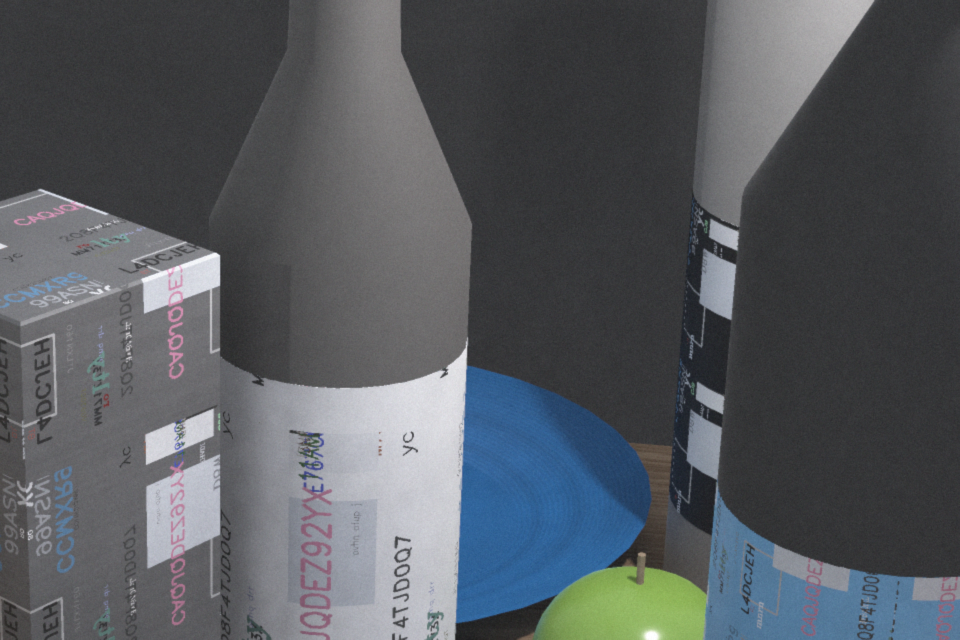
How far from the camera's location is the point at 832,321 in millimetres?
562

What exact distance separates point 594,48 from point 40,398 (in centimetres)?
71.0

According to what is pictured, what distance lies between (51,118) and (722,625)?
79.7 centimetres

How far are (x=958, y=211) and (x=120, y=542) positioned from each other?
0.24 m

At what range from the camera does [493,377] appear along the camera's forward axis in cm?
101.0

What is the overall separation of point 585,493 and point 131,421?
0.32m

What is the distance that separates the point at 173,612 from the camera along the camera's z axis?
0.68 meters

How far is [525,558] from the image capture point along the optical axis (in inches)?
35.01

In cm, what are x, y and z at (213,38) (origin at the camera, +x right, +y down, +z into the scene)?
(-14.4, -15.2, 130.5)

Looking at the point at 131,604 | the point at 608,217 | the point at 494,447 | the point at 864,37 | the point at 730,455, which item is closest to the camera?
the point at 864,37

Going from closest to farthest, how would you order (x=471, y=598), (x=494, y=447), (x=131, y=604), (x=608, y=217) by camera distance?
(x=131, y=604)
(x=471, y=598)
(x=494, y=447)
(x=608, y=217)

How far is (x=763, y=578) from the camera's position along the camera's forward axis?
59.8cm

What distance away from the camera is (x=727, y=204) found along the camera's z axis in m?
0.80

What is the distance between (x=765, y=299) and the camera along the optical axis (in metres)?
0.58

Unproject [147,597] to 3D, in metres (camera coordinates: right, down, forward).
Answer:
(-0.092, 0.077, 0.667)

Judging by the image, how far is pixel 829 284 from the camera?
0.56 metres

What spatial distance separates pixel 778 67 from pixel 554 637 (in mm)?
194

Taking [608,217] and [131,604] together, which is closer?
[131,604]

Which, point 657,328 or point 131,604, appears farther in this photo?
point 657,328

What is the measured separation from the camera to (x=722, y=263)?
0.81 meters

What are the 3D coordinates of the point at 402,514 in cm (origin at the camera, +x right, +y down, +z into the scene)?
(-2.2, 5.6, 70.1)

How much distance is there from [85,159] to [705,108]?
60.9cm

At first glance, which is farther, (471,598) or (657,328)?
(657,328)
